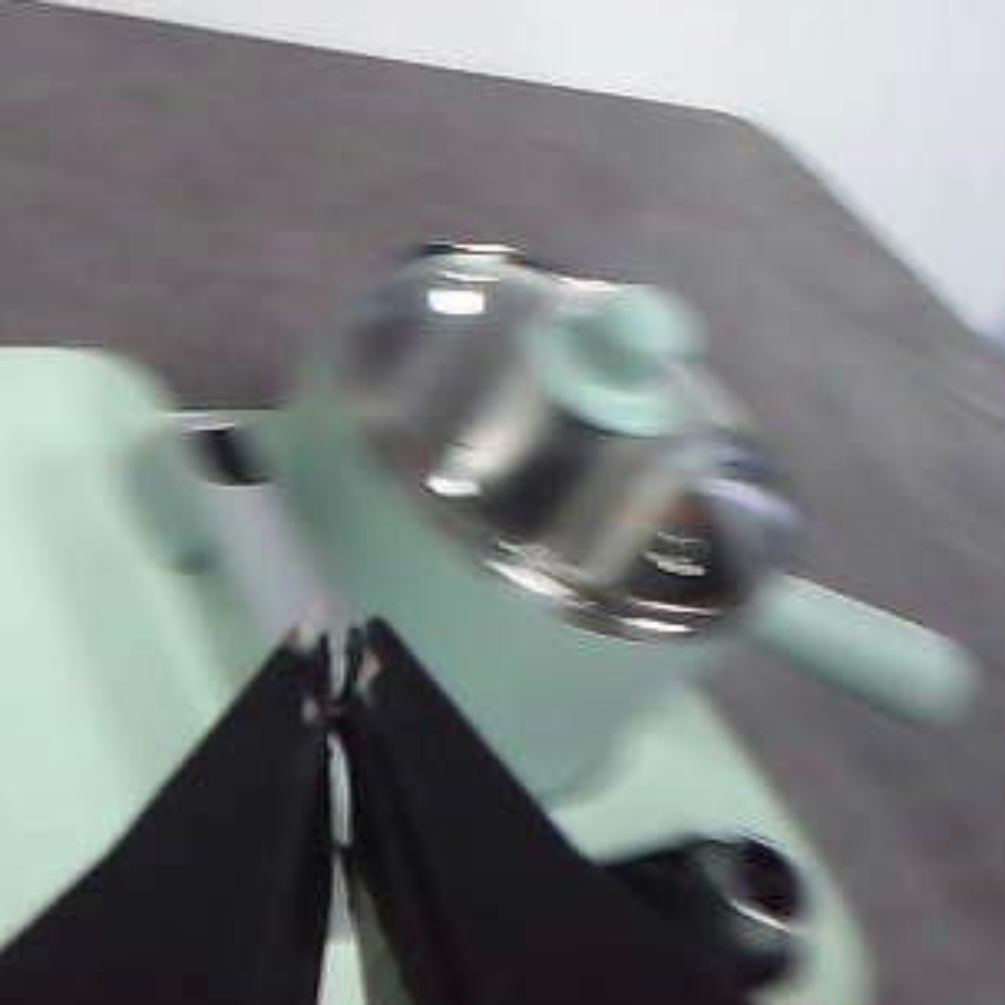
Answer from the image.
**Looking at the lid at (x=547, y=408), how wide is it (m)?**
0.147 m.

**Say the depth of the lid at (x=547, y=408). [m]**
0.435 m.

